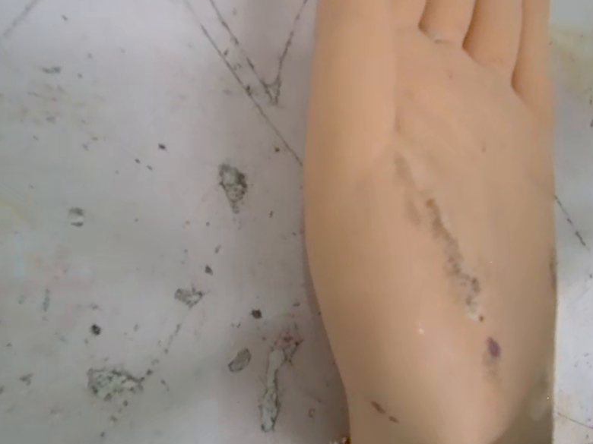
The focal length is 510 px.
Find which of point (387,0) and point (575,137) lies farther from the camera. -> Point (575,137) is farther.
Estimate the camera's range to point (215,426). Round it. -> Around 12 cm.
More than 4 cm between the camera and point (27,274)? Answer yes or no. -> Yes.
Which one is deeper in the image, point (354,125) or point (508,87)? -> Point (508,87), by depth.
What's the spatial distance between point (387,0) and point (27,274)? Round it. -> ~9 cm
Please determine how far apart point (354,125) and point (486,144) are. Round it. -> Roughly 4 cm in a straight line.
